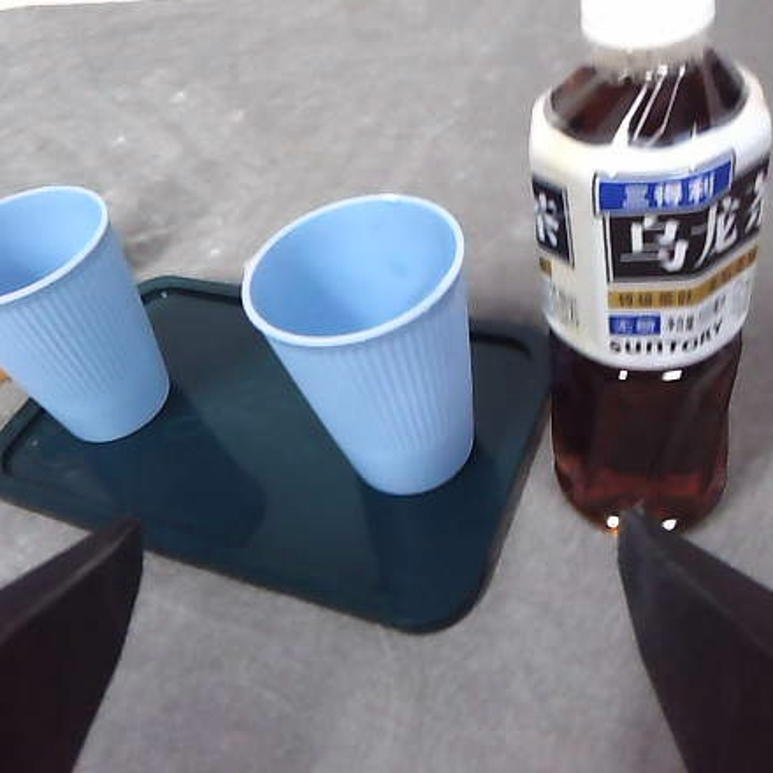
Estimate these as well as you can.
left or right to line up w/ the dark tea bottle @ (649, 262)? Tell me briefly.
My answer: right.
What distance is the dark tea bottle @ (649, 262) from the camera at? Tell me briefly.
Looks like 21.1 cm.
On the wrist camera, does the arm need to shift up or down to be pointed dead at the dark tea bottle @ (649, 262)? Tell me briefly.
Up.
